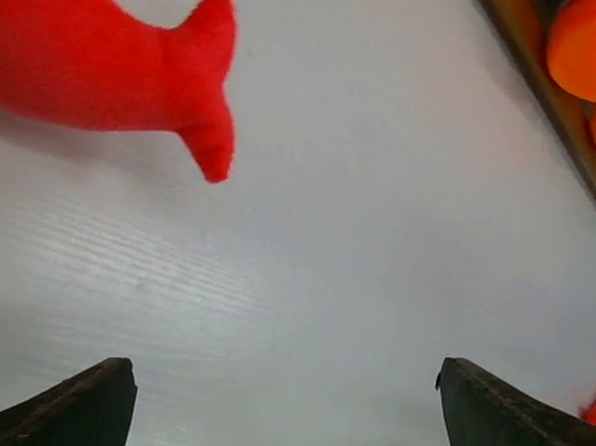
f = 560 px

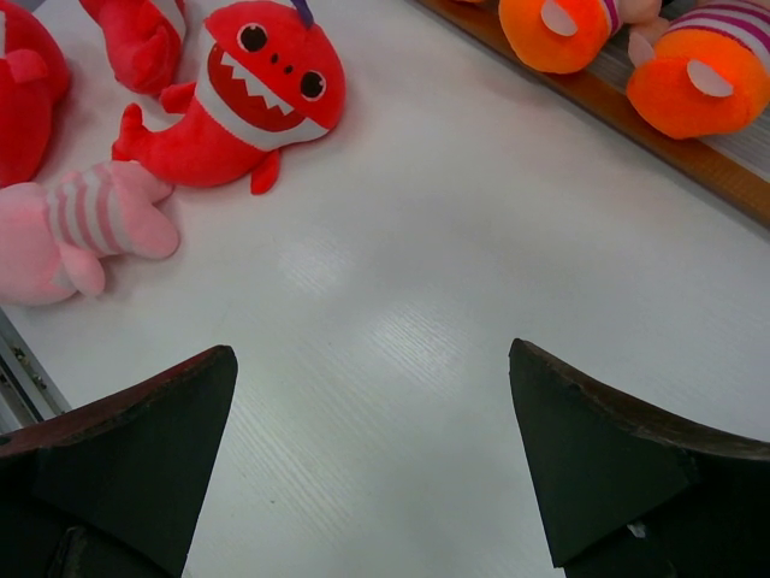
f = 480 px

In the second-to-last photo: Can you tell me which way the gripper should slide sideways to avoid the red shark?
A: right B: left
A: right
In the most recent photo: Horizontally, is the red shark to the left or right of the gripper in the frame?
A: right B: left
B: left
